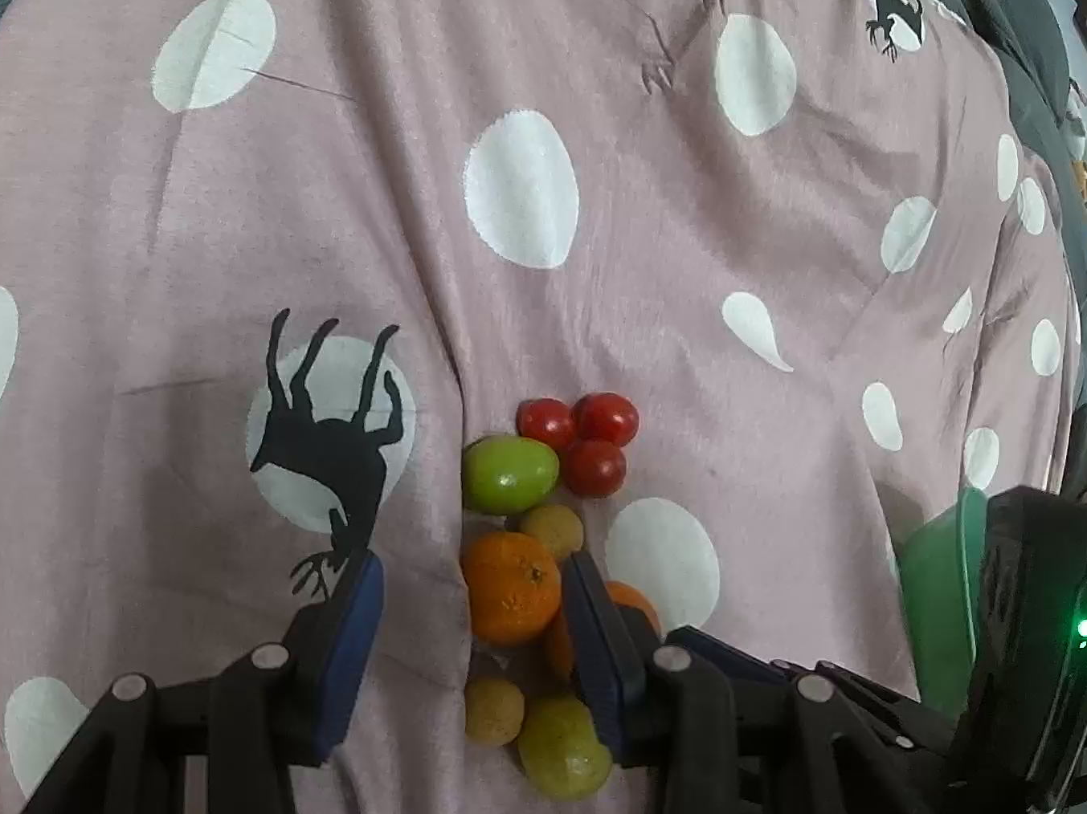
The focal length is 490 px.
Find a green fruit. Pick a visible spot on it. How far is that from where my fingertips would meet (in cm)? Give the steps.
Where the fingertips would meet: pixel (477, 569), depth: about 13.1 cm
Green fruit: pixel (507, 471), depth: about 20.0 cm
Ahead = object depth - fingertip depth = 20.0 - 13.1 = 6.9 cm
Right of the fingertips: about 1.2 cm
Down from the fingertips: about -2.3 cm
Distance = sqrt(ahead^2 + right^2 + down^2) = sqrt(6.9^2 + 1.2^2 + (-2.3)^2) = 7.4 cm
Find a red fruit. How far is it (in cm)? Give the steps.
Location: (591, 464)
Opposite edges: (593, 439), (593, 498)
Size in pixels = 498 - 439 = 59 px
Real size: about 2.7 cm
Depth = focal length * real size / size in pixels = 490 * 2.7 / 59 = 22.4 cm
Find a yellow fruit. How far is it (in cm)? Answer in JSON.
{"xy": [493, 703], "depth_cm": 15.7}
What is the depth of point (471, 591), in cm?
17.3
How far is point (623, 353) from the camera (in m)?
0.247
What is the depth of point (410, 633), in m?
0.159
